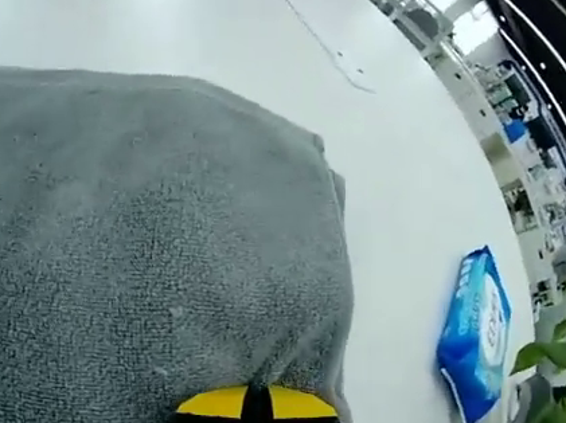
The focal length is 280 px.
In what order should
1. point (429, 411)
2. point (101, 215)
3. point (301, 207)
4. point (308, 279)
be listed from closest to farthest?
point (101, 215), point (308, 279), point (301, 207), point (429, 411)

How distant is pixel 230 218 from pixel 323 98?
17.7cm

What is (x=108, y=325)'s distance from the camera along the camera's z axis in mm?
79

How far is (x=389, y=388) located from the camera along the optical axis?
0.158 meters

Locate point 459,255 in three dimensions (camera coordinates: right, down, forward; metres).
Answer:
(0.210, 0.044, 0.287)

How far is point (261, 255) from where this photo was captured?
11.9cm

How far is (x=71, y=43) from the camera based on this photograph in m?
0.136

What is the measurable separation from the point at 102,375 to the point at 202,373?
3.7 cm

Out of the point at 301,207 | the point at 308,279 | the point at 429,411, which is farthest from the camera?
the point at 429,411

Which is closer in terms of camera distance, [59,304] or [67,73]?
[59,304]

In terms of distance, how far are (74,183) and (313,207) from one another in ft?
0.378

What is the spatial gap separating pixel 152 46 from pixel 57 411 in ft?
0.745

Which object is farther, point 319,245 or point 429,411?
point 429,411

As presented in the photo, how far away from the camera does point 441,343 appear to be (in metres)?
0.200

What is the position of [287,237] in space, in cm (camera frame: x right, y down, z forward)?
(0.2, 1.2, 13.0)

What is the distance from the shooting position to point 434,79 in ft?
2.198

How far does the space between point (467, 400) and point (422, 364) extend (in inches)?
2.94

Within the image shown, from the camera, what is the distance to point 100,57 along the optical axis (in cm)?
14.3

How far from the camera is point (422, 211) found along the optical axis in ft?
0.873

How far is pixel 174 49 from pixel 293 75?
0.355 feet

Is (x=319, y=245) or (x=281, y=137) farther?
(x=281, y=137)

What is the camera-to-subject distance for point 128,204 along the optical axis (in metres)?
0.102

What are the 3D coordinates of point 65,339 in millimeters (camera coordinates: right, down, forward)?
(-75, 42, 69)
